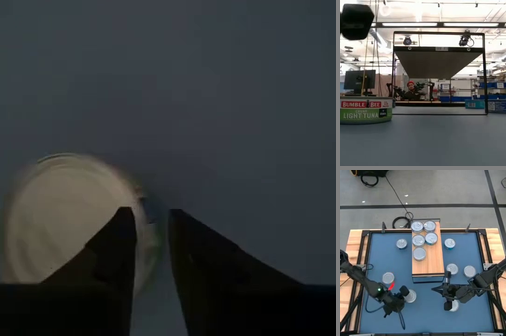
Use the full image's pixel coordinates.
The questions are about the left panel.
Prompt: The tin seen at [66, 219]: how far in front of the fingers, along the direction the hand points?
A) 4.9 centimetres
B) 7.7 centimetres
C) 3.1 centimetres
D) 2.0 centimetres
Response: C

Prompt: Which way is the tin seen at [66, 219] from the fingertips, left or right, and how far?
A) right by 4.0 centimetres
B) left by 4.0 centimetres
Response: B

